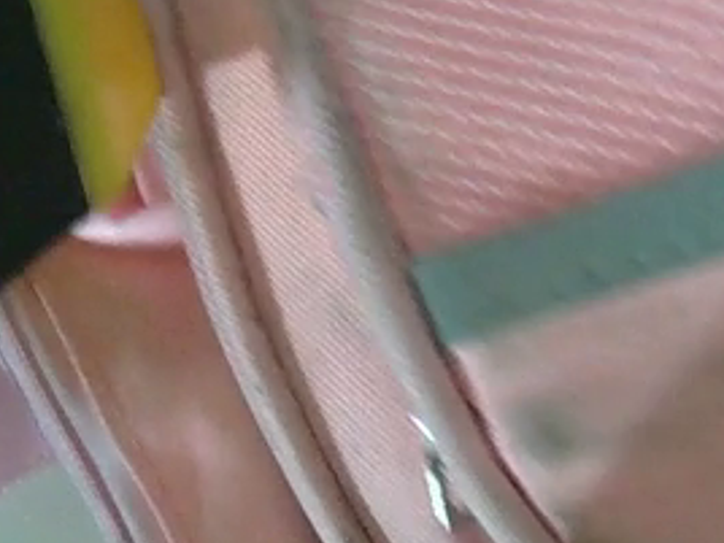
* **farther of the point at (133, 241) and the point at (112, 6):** The point at (133, 241)
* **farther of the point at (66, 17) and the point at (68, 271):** The point at (68, 271)
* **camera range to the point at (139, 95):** 4.8in
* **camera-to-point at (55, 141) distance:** 4.4in
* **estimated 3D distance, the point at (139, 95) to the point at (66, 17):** 0.4in
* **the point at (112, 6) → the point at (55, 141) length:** 0.7in
